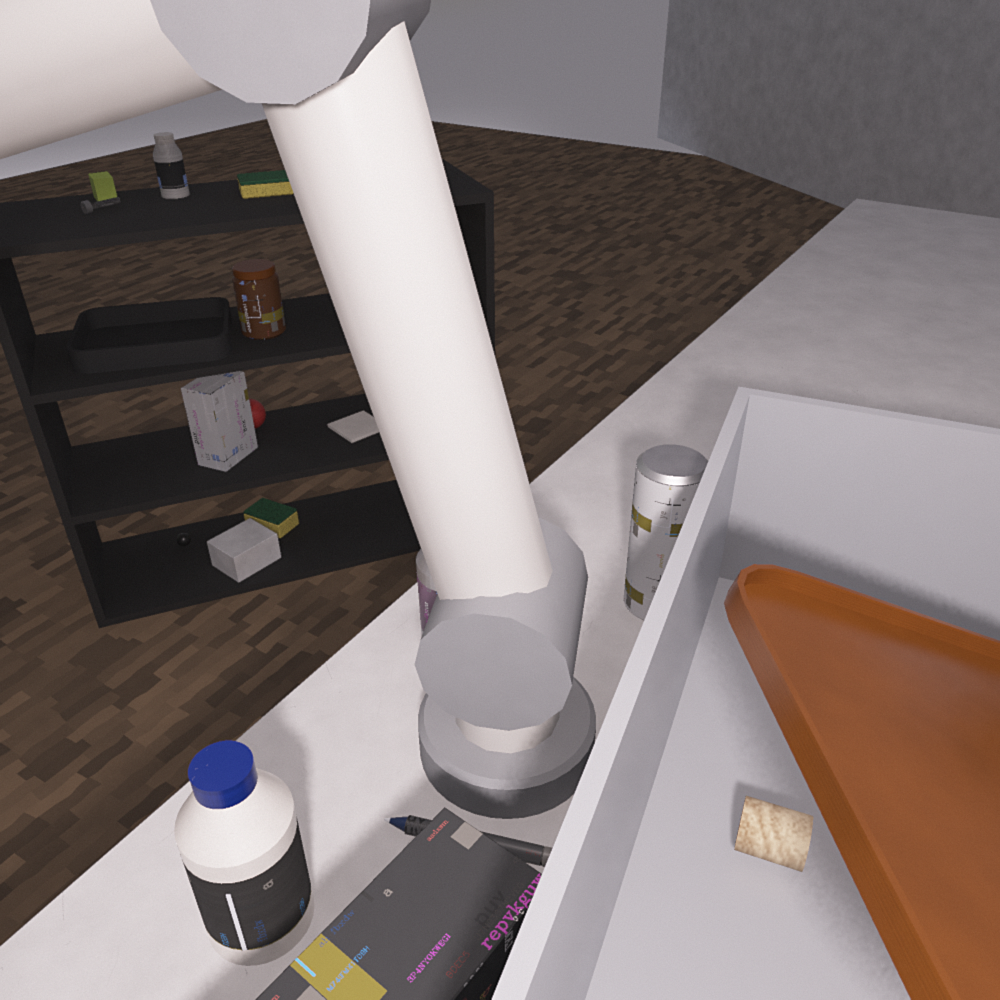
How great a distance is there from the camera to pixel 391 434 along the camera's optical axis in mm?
426

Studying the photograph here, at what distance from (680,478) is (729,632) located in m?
0.140

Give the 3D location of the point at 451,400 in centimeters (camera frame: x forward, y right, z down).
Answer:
(41.0, -2.3, -4.6)

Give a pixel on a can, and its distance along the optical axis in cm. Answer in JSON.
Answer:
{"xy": [658, 517], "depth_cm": 62.2}

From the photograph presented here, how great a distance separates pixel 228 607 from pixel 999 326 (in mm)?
1334

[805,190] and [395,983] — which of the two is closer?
[395,983]

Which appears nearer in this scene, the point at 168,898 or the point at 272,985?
the point at 272,985

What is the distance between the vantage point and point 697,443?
91.0 centimetres

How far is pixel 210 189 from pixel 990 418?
1225mm

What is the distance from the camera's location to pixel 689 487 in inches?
23.85

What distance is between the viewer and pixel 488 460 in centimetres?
43.1

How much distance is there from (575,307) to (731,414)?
235.4 cm

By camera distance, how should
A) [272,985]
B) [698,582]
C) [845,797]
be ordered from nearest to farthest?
[845,797]
[272,985]
[698,582]

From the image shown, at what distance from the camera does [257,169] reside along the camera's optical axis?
4475 mm

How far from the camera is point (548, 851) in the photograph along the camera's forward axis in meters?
0.503

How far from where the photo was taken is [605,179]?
4.270m

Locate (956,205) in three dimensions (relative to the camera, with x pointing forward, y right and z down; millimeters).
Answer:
(3305, 1715, -1106)

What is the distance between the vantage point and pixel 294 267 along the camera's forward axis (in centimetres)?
322.8

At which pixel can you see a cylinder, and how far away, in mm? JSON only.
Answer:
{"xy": [774, 833], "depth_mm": 489}
